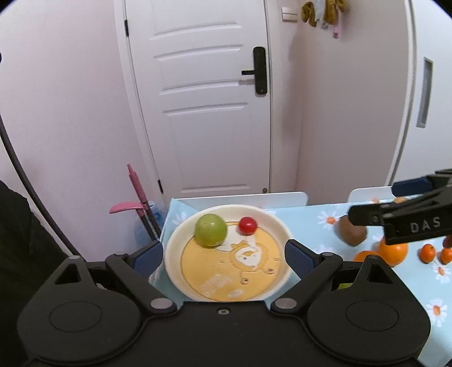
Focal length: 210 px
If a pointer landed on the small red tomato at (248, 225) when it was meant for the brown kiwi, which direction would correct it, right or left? right
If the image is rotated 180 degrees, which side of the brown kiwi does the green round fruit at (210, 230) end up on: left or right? right
